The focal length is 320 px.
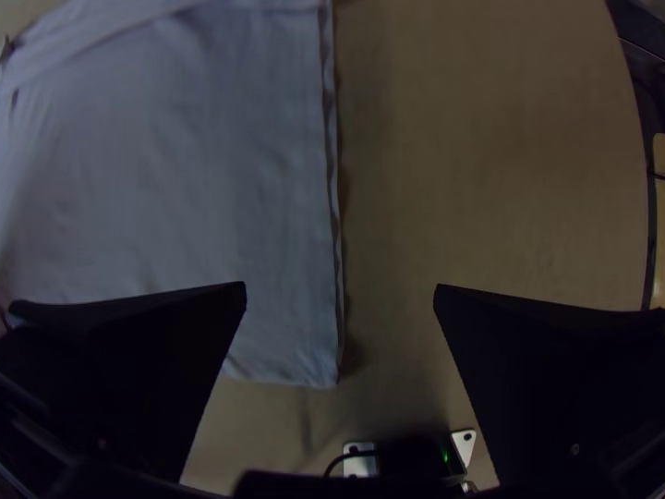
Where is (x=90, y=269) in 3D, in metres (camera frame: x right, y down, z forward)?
(-0.216, 0.025, 0.223)

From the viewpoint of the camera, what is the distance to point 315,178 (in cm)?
20.6

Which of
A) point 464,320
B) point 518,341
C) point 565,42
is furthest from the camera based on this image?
point 565,42

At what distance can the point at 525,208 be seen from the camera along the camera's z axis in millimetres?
204

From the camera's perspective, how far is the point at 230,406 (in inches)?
9.19

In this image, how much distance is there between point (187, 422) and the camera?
73 mm

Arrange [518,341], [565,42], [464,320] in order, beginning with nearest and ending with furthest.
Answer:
[518,341], [464,320], [565,42]

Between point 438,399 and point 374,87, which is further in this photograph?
point 438,399

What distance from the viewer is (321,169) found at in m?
0.206

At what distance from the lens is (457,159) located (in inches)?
7.97

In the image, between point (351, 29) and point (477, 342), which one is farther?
point (351, 29)

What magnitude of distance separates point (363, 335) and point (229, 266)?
0.348ft

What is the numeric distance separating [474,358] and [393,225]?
0.445 ft

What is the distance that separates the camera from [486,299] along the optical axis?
0.258ft

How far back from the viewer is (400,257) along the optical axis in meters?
0.212

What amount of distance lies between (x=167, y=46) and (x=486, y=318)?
0.901 feet

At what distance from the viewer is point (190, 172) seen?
0.688 ft

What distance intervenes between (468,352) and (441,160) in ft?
0.500

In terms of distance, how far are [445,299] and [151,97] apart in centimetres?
24.7

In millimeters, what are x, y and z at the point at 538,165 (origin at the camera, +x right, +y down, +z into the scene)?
(157, -60, 200)

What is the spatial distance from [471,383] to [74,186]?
0.318 metres

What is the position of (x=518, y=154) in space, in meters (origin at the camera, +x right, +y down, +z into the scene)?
(0.139, -0.067, 0.200)

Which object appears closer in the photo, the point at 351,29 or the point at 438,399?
the point at 351,29
